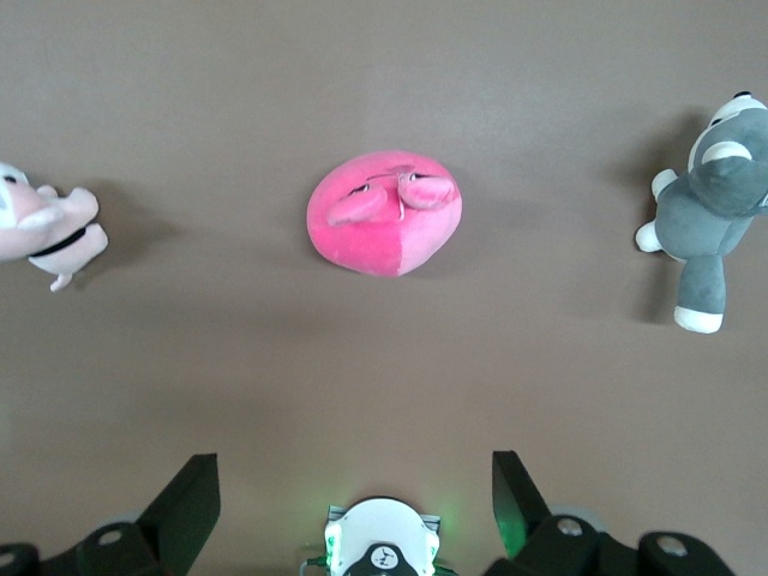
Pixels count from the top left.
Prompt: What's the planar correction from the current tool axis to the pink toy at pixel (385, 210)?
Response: You'd move 1.3 cm right and 10.5 cm up.

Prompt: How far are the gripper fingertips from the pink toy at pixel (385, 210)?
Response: About 35.6 cm straight-line.

